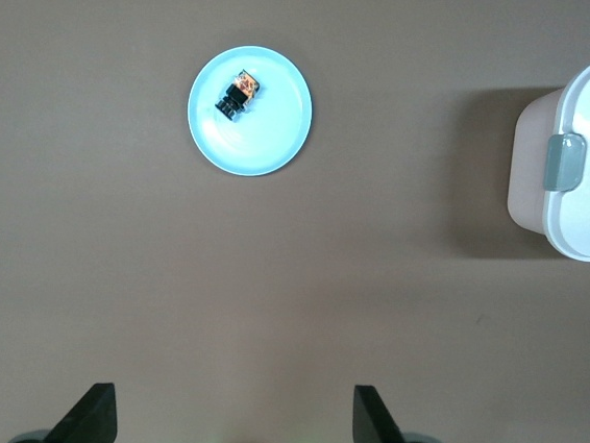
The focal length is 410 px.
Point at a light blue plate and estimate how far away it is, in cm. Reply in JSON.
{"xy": [271, 141], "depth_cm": 62.2}
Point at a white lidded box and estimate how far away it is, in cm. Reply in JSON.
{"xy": [559, 177], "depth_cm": 46.9}
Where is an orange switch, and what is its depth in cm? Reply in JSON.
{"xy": [238, 93], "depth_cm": 58.7}
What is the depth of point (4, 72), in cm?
62.3
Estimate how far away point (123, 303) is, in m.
0.688
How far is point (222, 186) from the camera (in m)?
0.644
